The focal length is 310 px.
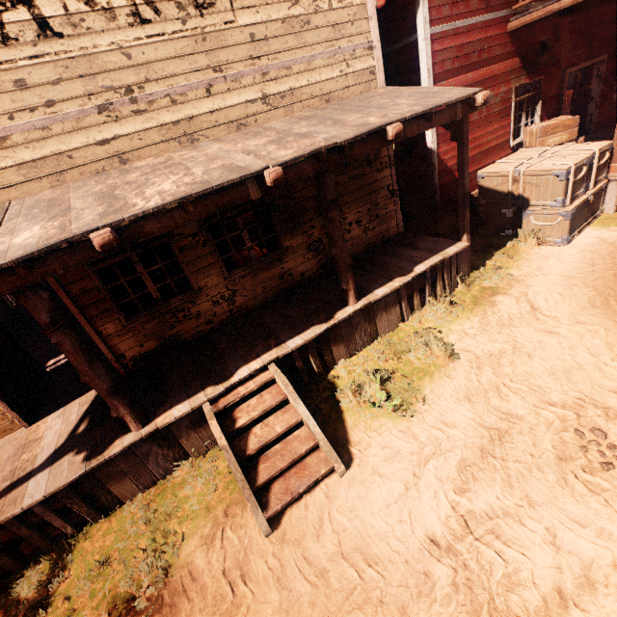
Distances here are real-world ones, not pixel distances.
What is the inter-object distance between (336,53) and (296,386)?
6.38 m

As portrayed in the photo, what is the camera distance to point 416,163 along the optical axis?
8547 mm

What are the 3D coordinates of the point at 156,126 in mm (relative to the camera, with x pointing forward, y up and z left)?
(4906, 2890, 2415)

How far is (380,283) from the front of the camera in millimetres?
6168

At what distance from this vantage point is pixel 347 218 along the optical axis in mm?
7227

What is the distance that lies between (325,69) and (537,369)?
6.45 meters

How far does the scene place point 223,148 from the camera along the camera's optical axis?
4.68m

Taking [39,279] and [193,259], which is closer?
[39,279]

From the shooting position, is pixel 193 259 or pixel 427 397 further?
pixel 193 259

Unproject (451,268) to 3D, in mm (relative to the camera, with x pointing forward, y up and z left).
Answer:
(6730, 873, -3123)

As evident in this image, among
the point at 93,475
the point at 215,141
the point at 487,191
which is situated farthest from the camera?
the point at 487,191

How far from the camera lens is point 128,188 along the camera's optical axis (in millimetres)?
3881

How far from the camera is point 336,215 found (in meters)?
4.91

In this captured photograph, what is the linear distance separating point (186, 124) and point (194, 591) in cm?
647

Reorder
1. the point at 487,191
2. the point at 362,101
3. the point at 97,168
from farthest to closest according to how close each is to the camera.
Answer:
1. the point at 487,191
2. the point at 362,101
3. the point at 97,168

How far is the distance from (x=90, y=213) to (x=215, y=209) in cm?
133

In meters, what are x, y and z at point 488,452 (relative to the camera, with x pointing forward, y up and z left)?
(3.87, -1.81, -2.26)

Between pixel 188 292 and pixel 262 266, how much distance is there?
1572 mm

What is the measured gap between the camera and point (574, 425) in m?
3.85

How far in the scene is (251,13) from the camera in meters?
5.05

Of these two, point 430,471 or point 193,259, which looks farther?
point 193,259

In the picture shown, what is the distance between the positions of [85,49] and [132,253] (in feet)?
9.21

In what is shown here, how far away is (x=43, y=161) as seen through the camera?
173 inches
